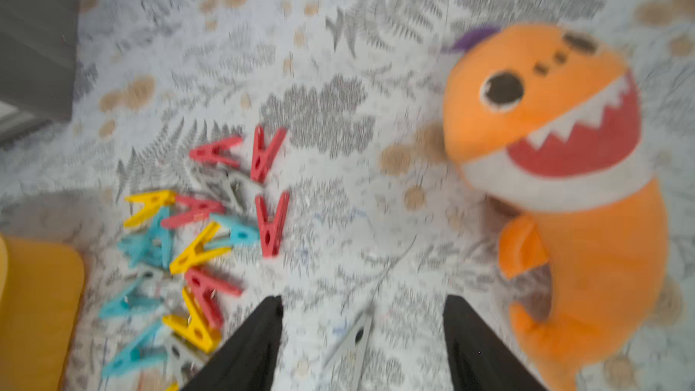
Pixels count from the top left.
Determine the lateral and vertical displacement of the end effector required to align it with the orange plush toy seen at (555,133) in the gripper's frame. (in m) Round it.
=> right: 0.10 meters, up: 0.04 meters
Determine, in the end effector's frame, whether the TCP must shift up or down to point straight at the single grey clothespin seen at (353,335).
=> down
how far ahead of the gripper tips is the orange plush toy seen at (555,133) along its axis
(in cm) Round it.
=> 7 centimeters
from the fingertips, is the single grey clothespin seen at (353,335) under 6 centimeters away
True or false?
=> false
